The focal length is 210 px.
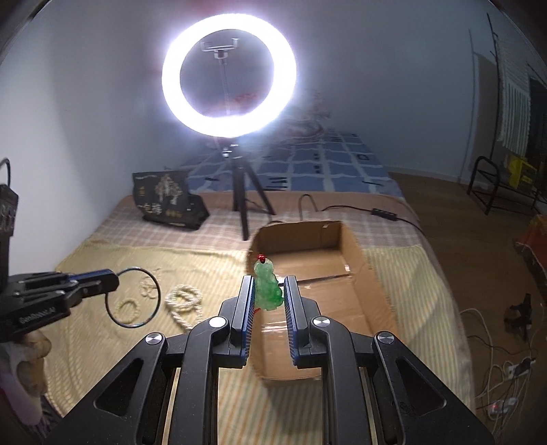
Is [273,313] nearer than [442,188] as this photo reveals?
Yes

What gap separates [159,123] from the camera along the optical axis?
31.86 inches

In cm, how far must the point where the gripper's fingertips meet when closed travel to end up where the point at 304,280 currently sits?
21.9

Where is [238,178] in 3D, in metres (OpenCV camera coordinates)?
(-0.063, -0.102, 0.430)

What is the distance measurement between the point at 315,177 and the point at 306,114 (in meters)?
0.468

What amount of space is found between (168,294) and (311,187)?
518 mm

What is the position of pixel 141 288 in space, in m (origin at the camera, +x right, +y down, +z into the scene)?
(-0.253, 0.120, 0.350)

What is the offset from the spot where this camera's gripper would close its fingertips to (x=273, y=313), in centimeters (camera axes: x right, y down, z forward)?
(0.5, 9.1, 16.5)

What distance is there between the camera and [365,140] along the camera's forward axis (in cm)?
142.9

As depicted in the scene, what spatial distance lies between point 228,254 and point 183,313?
0.476ft

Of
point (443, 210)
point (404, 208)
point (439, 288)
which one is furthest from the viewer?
point (443, 210)

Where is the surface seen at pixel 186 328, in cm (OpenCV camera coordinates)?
(-12.8, 15.6, 28.1)

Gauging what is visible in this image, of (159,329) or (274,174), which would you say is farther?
(274,174)

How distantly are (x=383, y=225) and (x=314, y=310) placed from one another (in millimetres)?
440

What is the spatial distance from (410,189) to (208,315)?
1553 mm

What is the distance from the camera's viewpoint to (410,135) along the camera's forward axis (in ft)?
4.237

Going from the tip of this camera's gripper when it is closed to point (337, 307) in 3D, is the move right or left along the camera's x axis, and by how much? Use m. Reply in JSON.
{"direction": "right", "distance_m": 0.103}

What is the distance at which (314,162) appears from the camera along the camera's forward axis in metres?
0.854

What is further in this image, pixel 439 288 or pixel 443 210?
pixel 443 210

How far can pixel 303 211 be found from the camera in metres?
0.522

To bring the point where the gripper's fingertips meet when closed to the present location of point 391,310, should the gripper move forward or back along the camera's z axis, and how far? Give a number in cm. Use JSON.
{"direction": "forward", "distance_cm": 8.2}

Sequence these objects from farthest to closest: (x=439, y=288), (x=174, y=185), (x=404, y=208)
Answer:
(x=404, y=208), (x=174, y=185), (x=439, y=288)

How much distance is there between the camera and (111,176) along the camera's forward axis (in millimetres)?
594

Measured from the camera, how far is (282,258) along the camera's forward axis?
1.257 feet

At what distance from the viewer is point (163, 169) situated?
0.903 m

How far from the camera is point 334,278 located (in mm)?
336

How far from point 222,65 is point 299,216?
1.231 feet
